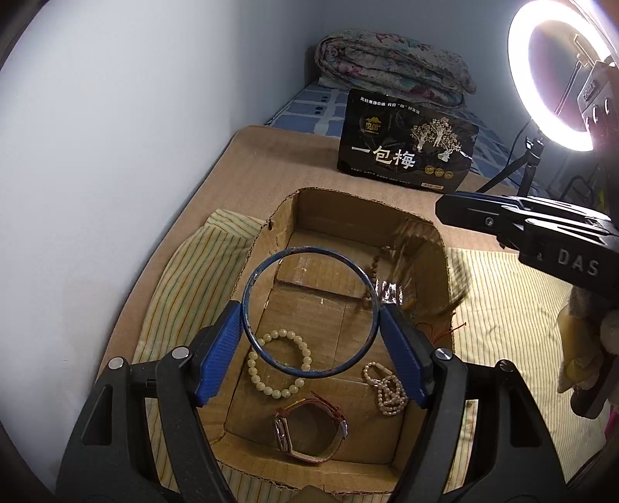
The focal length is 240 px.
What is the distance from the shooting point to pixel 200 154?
0.35 m

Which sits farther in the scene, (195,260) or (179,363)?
(195,260)

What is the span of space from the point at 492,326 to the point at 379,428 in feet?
0.63

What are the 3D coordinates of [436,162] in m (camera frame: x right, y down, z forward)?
(0.216, -0.138, 0.348)

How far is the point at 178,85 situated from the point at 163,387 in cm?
34.4

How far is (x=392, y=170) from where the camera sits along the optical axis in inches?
14.75

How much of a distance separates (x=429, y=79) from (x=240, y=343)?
1.13 m

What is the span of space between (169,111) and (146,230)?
0.535ft

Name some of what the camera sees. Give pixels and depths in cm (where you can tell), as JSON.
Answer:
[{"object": "red-strapped wristwatch", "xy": [310, 433], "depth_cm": 15.0}, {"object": "lit ring light", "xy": [557, 74]}, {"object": "yellow striped cloth", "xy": [186, 286], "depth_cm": 22.8}, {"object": "black printed package", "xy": [406, 151], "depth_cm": 35.2}, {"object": "thin blue bangle", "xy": [310, 312]}, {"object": "small pearl strand", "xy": [387, 391]}]

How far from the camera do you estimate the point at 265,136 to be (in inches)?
17.76

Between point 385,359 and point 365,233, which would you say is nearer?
point 385,359

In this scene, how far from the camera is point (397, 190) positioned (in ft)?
1.26

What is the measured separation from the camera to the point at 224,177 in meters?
0.36

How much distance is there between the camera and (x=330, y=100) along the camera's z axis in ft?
2.49

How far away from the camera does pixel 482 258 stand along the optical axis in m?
0.29

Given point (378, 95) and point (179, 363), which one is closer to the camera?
point (179, 363)

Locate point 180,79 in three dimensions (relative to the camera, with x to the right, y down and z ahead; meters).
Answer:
(-0.178, -0.225, 0.233)

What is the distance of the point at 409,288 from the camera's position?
247 millimetres
